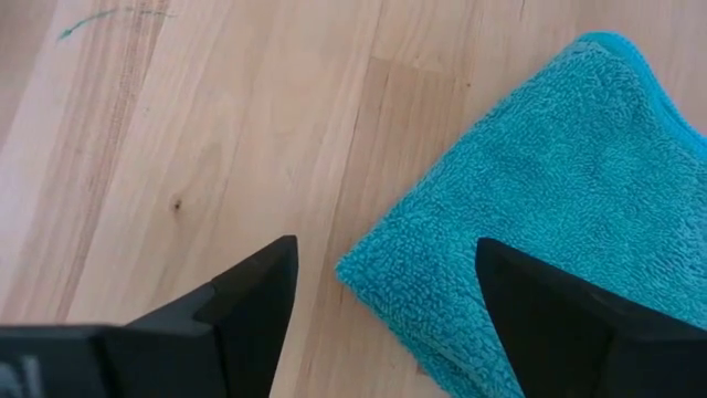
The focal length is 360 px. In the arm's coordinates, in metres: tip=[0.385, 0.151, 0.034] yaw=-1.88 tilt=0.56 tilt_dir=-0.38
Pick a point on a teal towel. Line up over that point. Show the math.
Teal towel: pixel (570, 178)
Going straight down, the gripper lands at: (379, 262)
Error right in the picture ≈ 0.082 m
Error up in the picture ≈ 0.036 m
Picture right, in the arm's axes = (cos(yaw), sin(yaw)) = (cos(-1.88), sin(-1.88)) = (-0.304, -0.953)
Picture up, in the arm's axes = (-sin(yaw), cos(yaw)) = (0.953, -0.304)
Move = error right × picture right + error up × picture up = 0.082 × (-0.304, -0.953) + 0.036 × (0.953, -0.304) = (0.009, -0.089) m
New position = tip + move = (0.385, 0.151) + (0.009, -0.089) = (0.394, 0.062) m
Length of the move = √(0.009² + (-0.089)²) = 0.089 m
Lined up before moving (within 0.02 m)? 0.089 ≥ 0.02, so no
